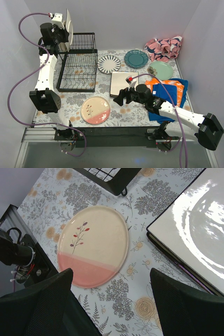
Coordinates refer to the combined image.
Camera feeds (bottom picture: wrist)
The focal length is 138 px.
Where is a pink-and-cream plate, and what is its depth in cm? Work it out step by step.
Location: (92, 245)
Opposite edges: (93, 206), (93, 287)
Size in the image = 287 − 206 = 81 px
Real size ≈ 21.0 cm
Depth = focal length × real size / size in the image = 138 × 21.0 / 81 = 35.8 cm
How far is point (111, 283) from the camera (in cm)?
30.3
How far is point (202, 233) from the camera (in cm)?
22.7
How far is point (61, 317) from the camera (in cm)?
11.5
